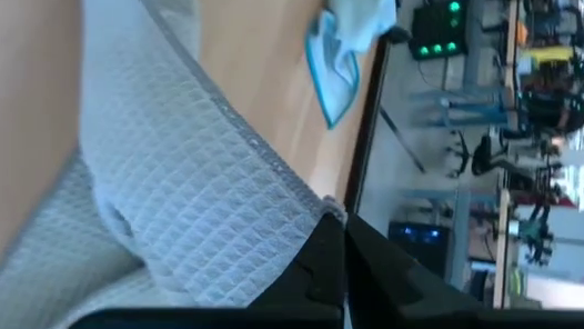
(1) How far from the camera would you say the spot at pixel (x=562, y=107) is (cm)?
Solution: 308.8 centimeters
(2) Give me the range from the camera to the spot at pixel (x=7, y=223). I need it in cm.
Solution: 21.2 centimeters
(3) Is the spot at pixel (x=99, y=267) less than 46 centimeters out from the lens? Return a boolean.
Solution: true
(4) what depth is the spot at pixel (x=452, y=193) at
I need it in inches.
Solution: 123.9 inches
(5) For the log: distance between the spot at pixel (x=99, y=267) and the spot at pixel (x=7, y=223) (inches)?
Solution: 2.5 inches
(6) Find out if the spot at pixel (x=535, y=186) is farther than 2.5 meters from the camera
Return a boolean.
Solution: true
